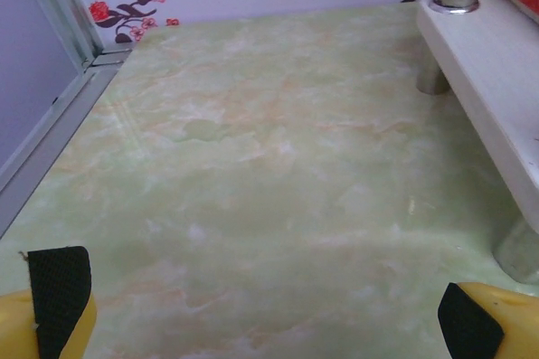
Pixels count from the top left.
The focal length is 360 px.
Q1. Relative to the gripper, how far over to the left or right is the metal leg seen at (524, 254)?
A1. Around 0.114m to the right.

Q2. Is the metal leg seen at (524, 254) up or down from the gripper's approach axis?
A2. It's down.

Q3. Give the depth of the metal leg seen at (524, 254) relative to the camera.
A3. 0.158m or so.

